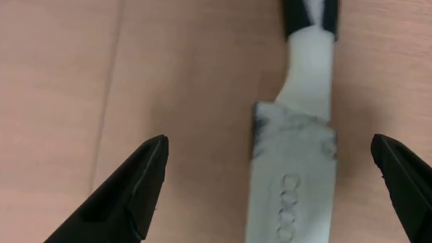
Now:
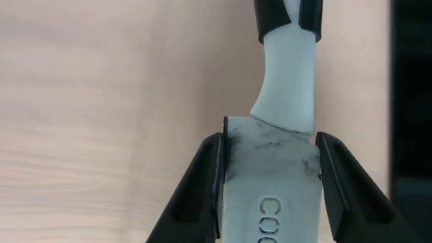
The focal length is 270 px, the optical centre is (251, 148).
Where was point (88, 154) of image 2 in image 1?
[29, 109]
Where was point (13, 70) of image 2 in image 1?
out of view
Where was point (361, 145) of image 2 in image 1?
[401, 106]
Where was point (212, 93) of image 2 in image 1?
[200, 27]
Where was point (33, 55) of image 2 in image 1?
out of view
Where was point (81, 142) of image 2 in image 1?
[18, 91]
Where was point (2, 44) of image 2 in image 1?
out of view
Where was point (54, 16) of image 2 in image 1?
out of view
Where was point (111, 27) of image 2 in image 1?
out of view
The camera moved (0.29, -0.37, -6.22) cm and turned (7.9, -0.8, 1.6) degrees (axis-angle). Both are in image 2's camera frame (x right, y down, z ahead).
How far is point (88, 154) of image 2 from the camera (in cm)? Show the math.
Same point in image 1: (29, 109)
Lens distortion: small
With the camera's turn undone = (29, 109) rotated by (-7.9, 0.8, -1.6) degrees = (37, 153)
Shift in x = 37 - 88 = -51 px
Pixels from centre = 37 - 251 = -214 px
Depth = (focal length × move right - pixels from centre × move ahead) / shift = (270 × 0.29 - (-214) × (-6.22)) / (-51) = (78.3 - 1331.08) / (-51) = -1252.78 / (-51) = 24.6 cm
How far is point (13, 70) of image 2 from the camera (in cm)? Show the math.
Same point in image 1: out of view, so can't triangulate
Depth ≈ 26.2 cm
